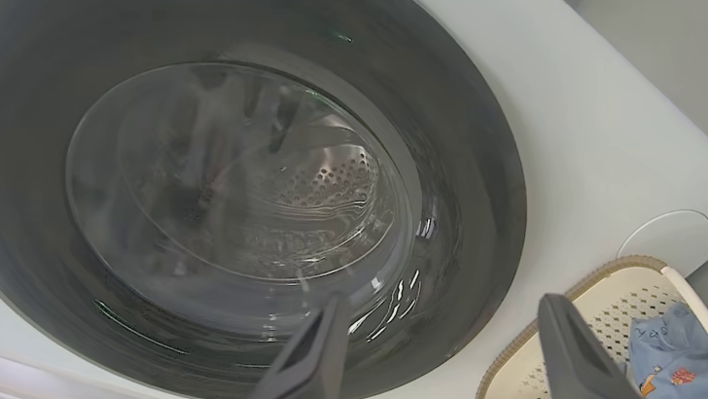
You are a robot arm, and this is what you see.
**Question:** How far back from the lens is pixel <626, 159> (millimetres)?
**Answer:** 415 mm

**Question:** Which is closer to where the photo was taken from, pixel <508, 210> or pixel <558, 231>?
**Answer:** Pixel <508, 210>

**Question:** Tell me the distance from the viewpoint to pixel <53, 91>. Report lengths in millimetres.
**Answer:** 382 mm

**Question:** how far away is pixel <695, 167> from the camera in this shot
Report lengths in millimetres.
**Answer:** 418 mm

